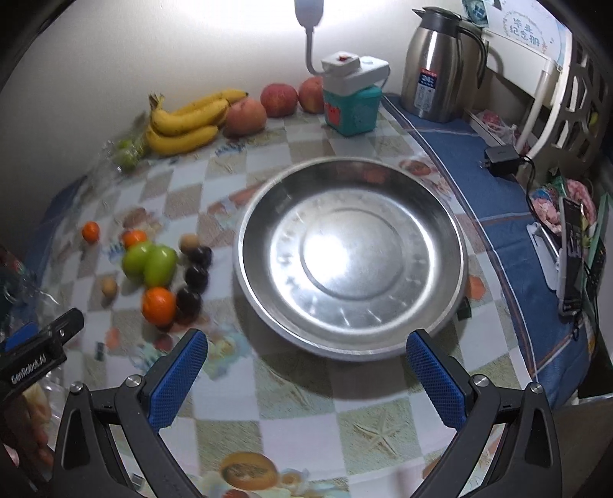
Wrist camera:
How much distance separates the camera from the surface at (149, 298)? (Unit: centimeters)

19.7 centimeters

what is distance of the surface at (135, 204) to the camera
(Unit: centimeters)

31.3 centimeters

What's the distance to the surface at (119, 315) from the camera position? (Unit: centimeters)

22.4 centimeters

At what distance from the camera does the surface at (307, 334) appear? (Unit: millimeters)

192 millimeters

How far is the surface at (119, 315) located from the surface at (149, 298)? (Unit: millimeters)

90 millimeters

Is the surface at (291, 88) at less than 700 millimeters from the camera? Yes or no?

yes

